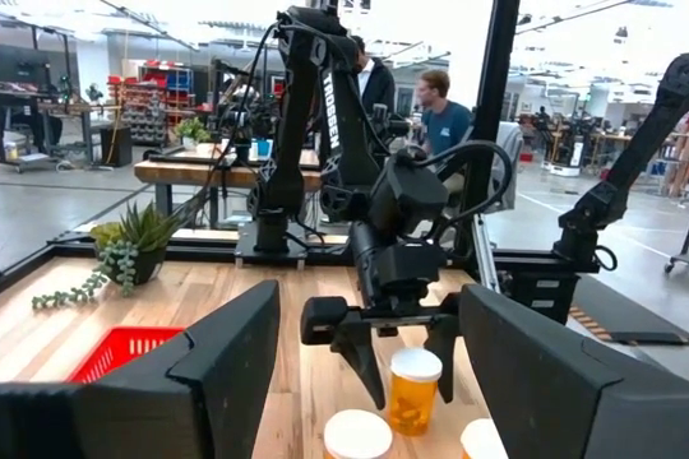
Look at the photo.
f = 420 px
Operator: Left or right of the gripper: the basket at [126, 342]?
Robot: left
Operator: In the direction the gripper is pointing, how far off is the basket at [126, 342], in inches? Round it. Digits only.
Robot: 9
